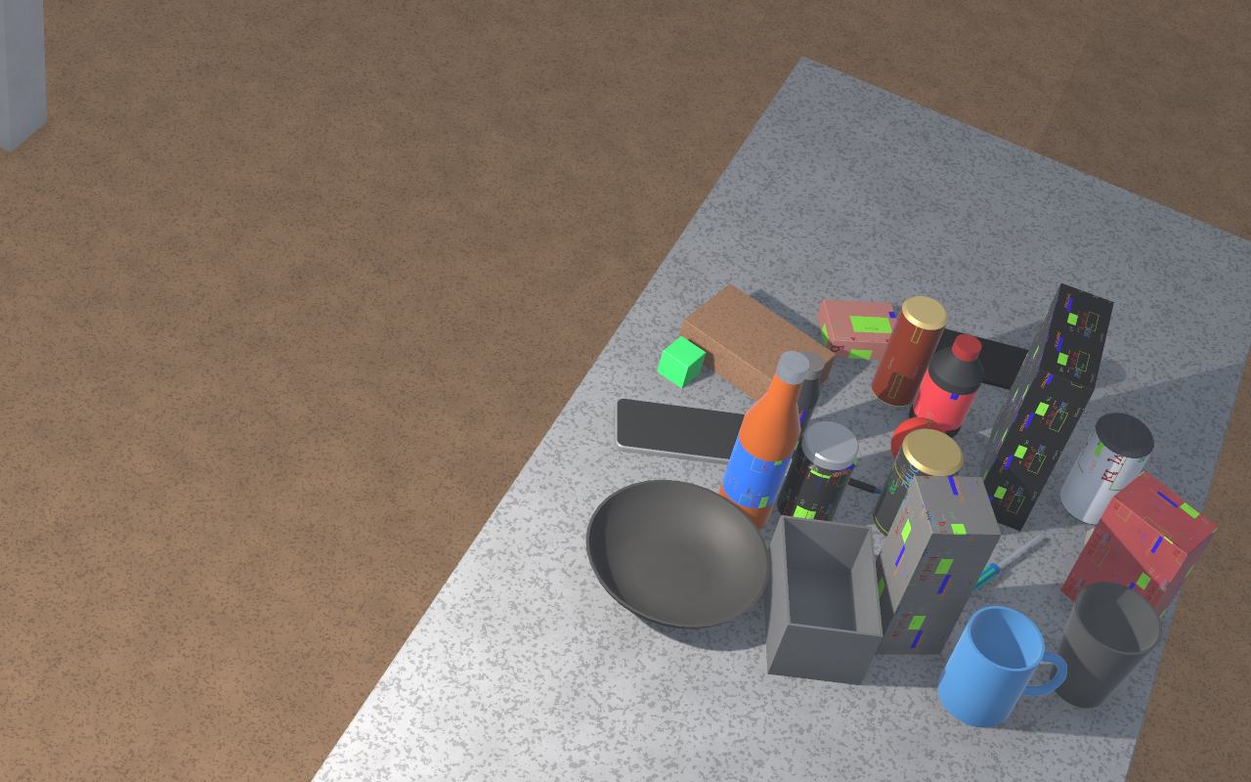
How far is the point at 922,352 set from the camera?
7.102ft

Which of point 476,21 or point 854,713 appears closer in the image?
point 854,713

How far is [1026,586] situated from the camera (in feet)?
6.816

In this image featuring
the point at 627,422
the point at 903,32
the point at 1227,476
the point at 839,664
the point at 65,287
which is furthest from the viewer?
the point at 903,32

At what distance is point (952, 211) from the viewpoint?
8.218 ft

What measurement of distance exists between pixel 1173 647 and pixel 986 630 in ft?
4.387

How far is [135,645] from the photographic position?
9.143 feet

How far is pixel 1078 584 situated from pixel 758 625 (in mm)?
359

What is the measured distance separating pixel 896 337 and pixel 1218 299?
0.557 metres

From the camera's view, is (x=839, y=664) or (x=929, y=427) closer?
(x=839, y=664)

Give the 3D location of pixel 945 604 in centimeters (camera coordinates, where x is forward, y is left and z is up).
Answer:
(192.5, -31.9, -21.3)

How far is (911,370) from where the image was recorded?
2.185 m

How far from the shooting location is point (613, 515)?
6.578 ft

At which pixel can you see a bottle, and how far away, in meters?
(766, 442), 1.956 meters

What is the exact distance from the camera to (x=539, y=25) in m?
4.016

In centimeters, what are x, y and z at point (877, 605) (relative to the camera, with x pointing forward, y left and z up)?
(191.2, -24.9, -21.2)

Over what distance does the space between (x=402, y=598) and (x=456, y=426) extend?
0.373 metres

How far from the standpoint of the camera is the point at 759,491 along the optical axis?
2.007 metres
